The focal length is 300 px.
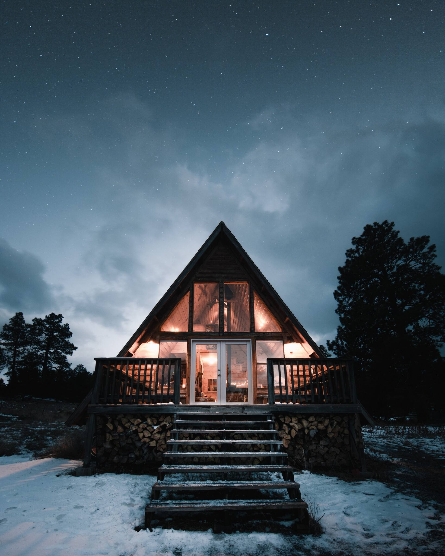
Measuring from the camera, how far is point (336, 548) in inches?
149

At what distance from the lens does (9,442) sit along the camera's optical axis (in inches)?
409

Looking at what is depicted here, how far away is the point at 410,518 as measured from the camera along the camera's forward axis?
4.56 meters

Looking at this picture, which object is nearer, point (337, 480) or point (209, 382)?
point (337, 480)

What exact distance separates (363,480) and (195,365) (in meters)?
5.70

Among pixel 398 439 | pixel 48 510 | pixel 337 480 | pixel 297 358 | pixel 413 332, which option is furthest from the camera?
pixel 413 332

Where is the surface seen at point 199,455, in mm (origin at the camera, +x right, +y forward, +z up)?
(-433, 5594, -3338)

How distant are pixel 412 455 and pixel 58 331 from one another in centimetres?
4182

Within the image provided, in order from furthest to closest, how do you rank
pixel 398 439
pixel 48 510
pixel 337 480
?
pixel 398 439
pixel 337 480
pixel 48 510

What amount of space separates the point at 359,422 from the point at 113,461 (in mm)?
6077

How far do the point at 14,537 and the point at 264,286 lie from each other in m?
8.53

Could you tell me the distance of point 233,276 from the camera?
445 inches

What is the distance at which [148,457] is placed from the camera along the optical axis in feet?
23.2

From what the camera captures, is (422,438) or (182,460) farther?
(422,438)

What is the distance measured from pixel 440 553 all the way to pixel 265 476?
10.6 feet

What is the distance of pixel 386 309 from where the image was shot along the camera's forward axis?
62.6ft

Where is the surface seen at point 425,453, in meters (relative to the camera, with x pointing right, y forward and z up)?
(6.34, 9.32, -5.50)

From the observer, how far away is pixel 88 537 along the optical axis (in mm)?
3871

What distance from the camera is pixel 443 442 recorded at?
11328 millimetres

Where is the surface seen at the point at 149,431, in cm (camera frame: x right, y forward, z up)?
(-178, 723, -373)

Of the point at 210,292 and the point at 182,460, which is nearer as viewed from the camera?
the point at 182,460

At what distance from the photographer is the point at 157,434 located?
7.23 metres

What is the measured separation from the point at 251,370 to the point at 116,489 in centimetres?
557
